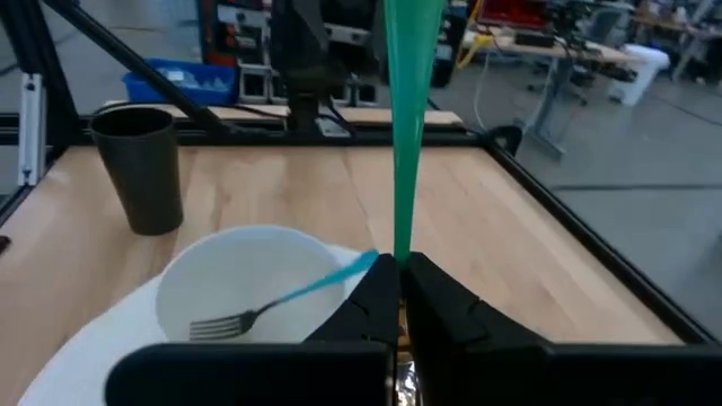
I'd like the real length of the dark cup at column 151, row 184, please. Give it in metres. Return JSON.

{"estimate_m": 0.142}

